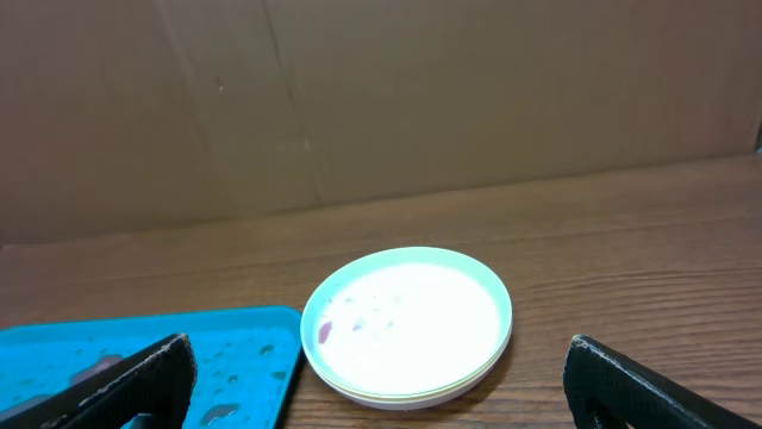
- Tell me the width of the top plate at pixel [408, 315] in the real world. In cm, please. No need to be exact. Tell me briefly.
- About 18 cm.
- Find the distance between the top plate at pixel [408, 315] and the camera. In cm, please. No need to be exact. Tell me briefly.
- The camera is 36 cm from the top plate at pixel [408, 315].
